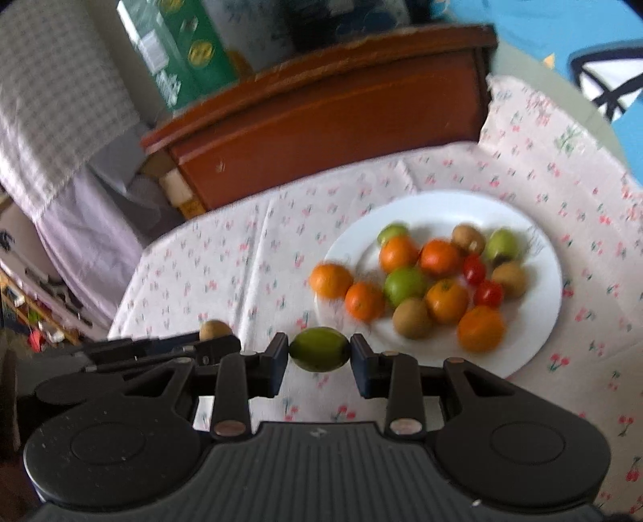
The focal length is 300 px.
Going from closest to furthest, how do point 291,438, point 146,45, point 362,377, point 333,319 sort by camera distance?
point 291,438 < point 362,377 < point 333,319 < point 146,45

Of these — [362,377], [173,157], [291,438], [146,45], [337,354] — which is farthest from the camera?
[173,157]

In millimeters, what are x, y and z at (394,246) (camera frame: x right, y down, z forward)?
(61, -18, 230)

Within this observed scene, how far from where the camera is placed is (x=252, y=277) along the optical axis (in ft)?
1.038

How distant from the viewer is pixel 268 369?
0.097m

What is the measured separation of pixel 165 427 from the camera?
52mm

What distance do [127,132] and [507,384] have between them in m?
0.755

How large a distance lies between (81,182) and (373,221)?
572mm

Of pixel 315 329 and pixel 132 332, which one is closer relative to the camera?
pixel 315 329

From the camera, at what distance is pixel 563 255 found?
195mm

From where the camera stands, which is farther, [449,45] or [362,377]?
[449,45]

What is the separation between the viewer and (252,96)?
1.002ft

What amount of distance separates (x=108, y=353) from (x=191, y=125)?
297 millimetres

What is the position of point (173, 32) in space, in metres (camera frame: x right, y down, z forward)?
(-0.171, -0.282, 0.239)

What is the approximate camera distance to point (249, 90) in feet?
0.984

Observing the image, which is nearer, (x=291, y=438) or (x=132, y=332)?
(x=291, y=438)

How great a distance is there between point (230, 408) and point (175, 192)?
604 millimetres

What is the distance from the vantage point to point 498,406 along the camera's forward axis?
2.26 inches

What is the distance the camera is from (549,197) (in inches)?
9.07

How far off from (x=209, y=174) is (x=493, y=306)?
1.292ft

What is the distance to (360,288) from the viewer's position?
8.53 inches

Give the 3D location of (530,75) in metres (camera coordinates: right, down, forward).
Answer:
(0.215, -0.197, 0.195)

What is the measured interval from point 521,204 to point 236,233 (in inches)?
13.64
